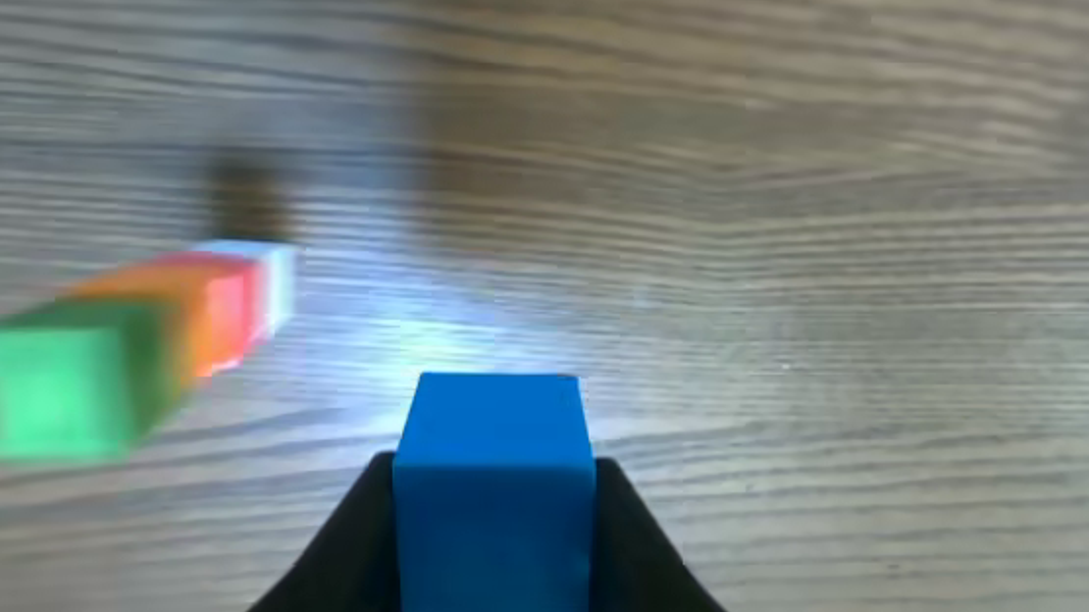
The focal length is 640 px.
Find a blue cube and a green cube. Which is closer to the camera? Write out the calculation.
Blue cube: at (491, 459), depth: about 8.1 cm
Green cube: at (65, 365), depth: about 11.9 cm
Compare the depths: 8.1 < 11.9
Answer: blue cube
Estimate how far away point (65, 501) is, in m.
0.23
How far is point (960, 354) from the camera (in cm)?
21.3
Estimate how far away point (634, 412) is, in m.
0.22
